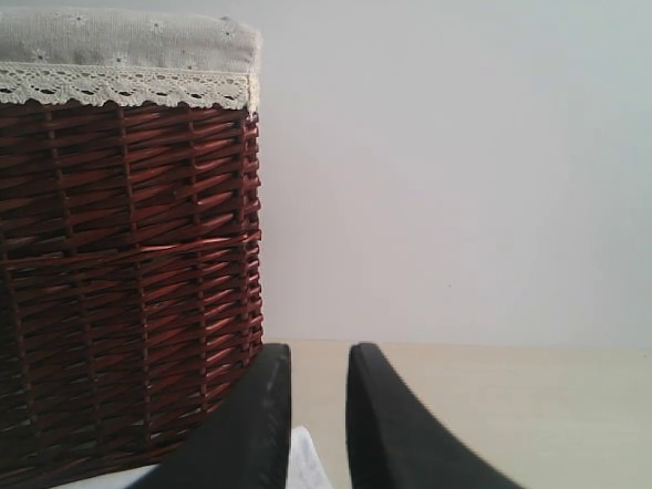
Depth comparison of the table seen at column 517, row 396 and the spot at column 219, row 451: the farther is the table seen at column 517, row 396.
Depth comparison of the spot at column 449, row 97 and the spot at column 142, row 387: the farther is the spot at column 449, row 97.
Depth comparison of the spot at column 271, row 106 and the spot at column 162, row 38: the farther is the spot at column 271, row 106.
